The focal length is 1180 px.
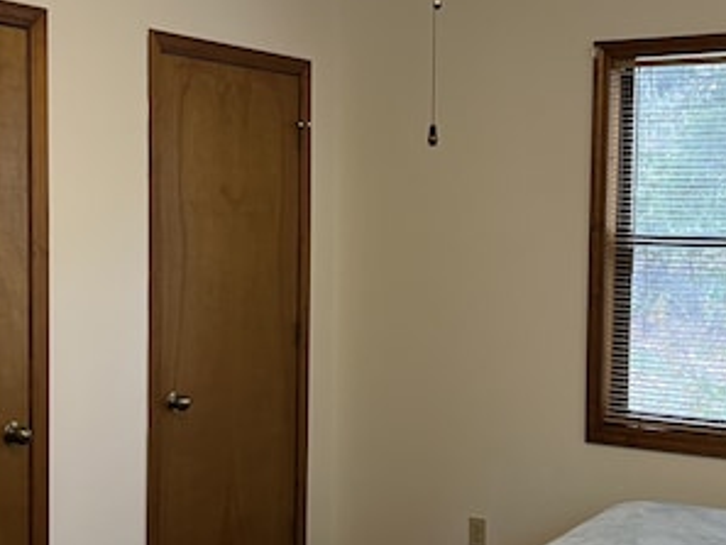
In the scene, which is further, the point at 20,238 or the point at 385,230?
the point at 385,230

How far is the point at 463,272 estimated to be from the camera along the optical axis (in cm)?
442

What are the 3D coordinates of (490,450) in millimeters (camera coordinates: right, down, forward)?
(474, 664, 4377)

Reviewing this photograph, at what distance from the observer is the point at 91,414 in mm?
3701

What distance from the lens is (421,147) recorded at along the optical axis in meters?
4.49

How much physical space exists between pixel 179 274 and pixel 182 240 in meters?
0.11

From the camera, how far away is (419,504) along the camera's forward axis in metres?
4.55

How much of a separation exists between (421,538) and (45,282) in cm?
184

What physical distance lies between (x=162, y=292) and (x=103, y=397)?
1.35ft

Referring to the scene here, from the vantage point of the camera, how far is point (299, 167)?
14.7 ft

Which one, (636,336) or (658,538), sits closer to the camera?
(658,538)

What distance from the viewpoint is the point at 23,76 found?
11.3ft

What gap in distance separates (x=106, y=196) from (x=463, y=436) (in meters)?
1.61

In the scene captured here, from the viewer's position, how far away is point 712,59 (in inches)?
153

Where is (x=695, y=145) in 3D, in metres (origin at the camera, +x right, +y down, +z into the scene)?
(1.12, -0.43, 3.95)

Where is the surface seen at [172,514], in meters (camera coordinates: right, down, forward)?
(-0.64, 0.82, 4.02)

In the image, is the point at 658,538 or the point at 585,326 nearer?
the point at 658,538

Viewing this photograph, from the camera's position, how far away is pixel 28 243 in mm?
3474

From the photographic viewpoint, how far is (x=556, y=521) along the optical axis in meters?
4.23

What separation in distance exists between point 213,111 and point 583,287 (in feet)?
4.66

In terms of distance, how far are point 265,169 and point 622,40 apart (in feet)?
4.41
